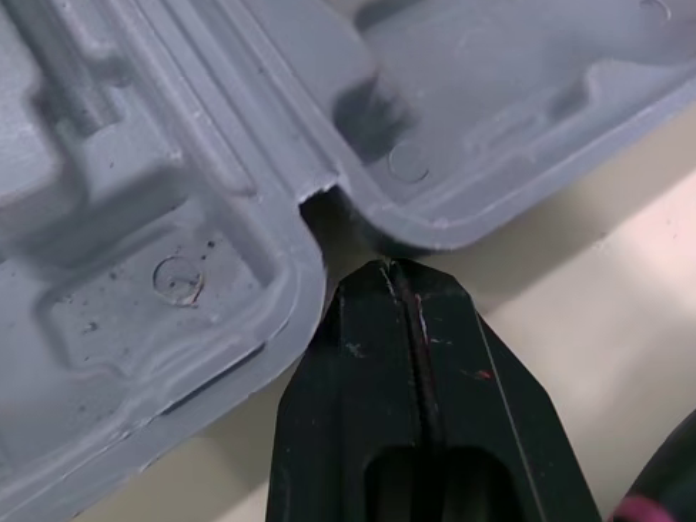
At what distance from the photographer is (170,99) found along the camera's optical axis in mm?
80

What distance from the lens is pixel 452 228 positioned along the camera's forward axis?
8.5 cm

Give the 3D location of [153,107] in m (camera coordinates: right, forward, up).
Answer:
(-0.030, 0.085, 0.024)

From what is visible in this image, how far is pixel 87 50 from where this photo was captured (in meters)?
0.083

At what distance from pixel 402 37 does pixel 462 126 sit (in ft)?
0.074

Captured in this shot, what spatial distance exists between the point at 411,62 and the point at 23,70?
0.069 meters

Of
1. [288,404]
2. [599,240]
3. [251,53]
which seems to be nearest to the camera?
[288,404]

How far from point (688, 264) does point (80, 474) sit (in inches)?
4.57

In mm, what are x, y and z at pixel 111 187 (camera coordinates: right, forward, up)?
(-36, 84, 11)

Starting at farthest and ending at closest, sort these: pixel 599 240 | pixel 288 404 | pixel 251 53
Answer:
pixel 599 240, pixel 251 53, pixel 288 404

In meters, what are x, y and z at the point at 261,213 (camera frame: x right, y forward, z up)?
(-0.012, 0.080, 0.007)

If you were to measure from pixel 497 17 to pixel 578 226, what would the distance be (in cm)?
4.8

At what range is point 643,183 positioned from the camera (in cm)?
11.8

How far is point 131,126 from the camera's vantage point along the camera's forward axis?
8.5cm

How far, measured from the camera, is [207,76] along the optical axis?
81mm

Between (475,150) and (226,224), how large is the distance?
0.049m

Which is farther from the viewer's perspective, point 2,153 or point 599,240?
point 599,240

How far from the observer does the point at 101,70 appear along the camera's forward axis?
0.085m

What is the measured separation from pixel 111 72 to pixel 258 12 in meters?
0.025

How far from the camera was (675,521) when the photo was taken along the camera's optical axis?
0.242ft

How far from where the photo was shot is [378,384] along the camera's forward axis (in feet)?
0.208

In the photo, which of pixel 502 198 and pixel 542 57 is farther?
pixel 542 57

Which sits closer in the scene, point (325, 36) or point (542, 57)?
point (325, 36)
